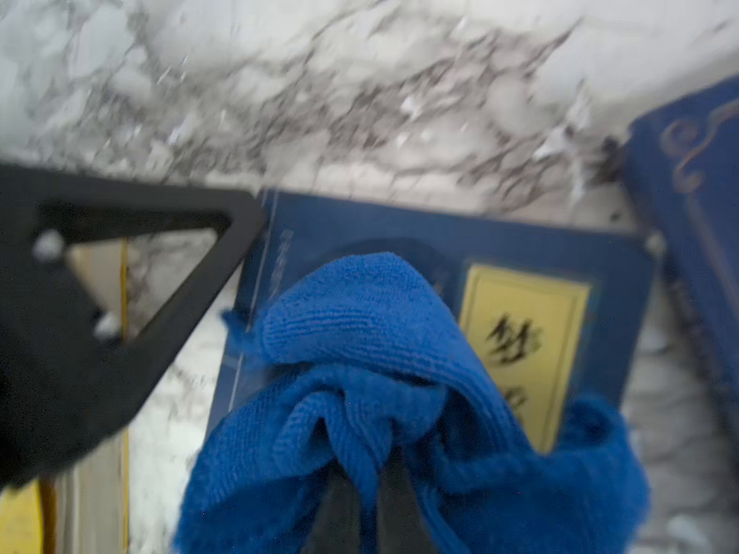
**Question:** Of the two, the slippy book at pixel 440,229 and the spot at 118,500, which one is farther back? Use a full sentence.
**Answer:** Between the slippy book at pixel 440,229 and the spot at 118,500, the one lying at greater depth is the spot at 118,500.

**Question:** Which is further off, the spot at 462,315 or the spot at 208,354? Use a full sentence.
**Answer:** When the spot at 462,315 and the spot at 208,354 are compared by camera distance, the farther is the spot at 208,354.

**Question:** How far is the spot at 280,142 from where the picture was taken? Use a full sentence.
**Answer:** From the look of it, the spot at 280,142 is 13.1 cm from the camera.

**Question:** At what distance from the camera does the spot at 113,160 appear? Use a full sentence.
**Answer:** The distance between the lens and the spot at 113,160 is 15.9 cm.

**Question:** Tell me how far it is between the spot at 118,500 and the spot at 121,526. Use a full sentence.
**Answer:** In the real scene, the spot at 118,500 and the spot at 121,526 are separated by 1.2 cm, point to point.

